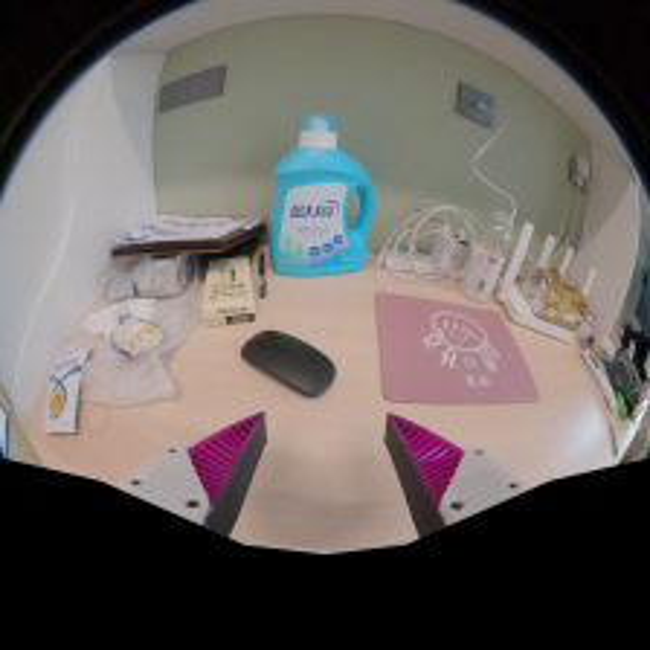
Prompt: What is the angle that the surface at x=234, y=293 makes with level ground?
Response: 2 degrees

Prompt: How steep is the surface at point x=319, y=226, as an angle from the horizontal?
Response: 88 degrees

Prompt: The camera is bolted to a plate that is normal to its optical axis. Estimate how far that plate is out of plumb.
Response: 41 degrees

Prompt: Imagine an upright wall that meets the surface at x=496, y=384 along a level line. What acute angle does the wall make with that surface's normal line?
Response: 0 degrees

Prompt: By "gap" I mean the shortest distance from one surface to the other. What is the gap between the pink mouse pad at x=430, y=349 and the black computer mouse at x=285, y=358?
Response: 56 mm

